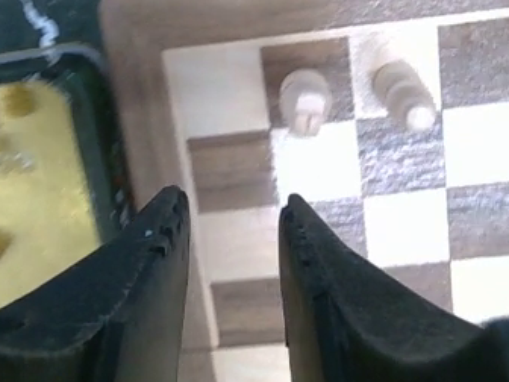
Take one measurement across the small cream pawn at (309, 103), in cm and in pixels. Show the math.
Physical span ≈ 1.6 cm
Edges: (279, 103), (331, 103)
Apparent span = 331 − 279 = 52 px
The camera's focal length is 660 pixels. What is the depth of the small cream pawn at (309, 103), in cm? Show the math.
Distance from the camera = focal length × physical span / apparent span = 660 × 1.6 / 52 = 20.3 cm
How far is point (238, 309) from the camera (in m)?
0.26
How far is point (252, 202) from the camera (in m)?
0.24
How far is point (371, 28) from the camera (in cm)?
22.4
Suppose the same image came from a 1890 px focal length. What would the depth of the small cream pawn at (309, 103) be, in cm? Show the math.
Distance from the camera = focal length × physical span / apparent span = 1890 × 1.6 / 52 = 58.2 cm
